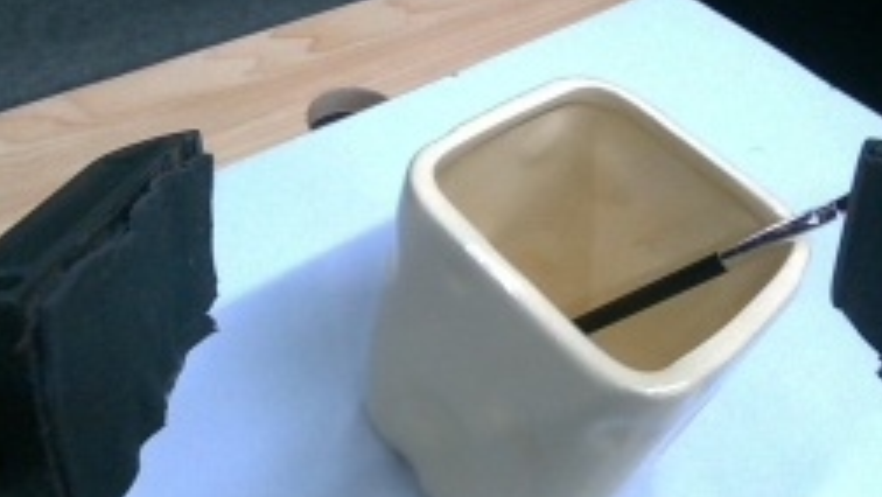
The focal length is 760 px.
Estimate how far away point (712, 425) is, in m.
0.273
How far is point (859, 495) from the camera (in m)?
0.264
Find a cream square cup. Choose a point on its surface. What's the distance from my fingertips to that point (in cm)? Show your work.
Where the fingertips would meet: pixel (524, 194), depth ≈ 11.2 cm
Cream square cup: pixel (565, 201), depth ≈ 24.4 cm
Forward = object depth - fingertip depth = 24.4 - 11.2 = 13.2 cm
Right of the fingertips ≈ 2.6 cm
Down from the fingertips ≈ 1.0 cm
Distance = sqrt(forward^2 + right^2 + down^2) = sqrt(13.2^2 + 2.6^2 + 1.0^2) = 13.5 cm
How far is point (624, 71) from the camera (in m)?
0.425
